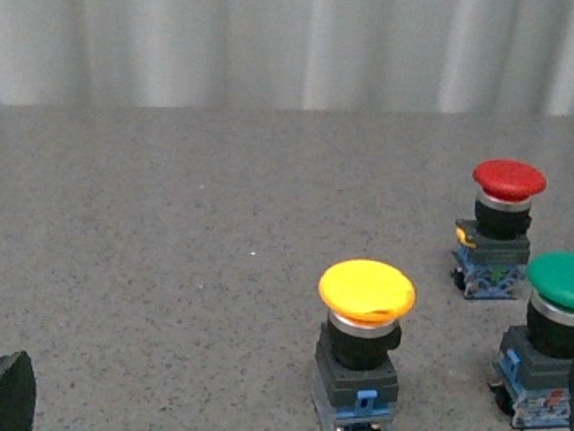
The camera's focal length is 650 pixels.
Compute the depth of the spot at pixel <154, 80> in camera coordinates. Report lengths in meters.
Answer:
~0.655 m
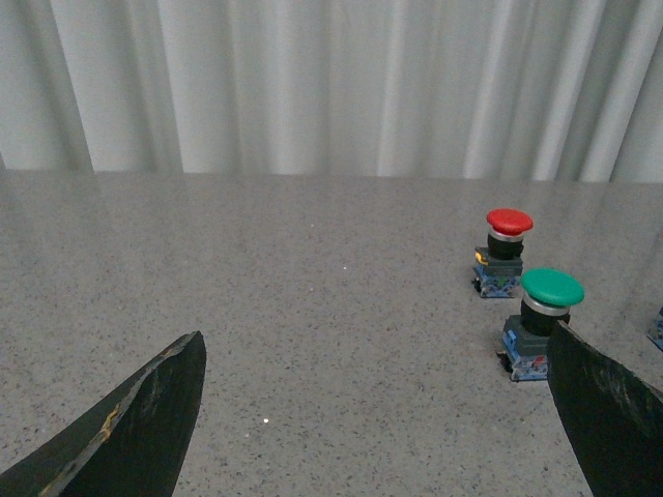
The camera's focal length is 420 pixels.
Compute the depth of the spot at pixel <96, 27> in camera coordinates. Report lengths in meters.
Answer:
~0.575 m
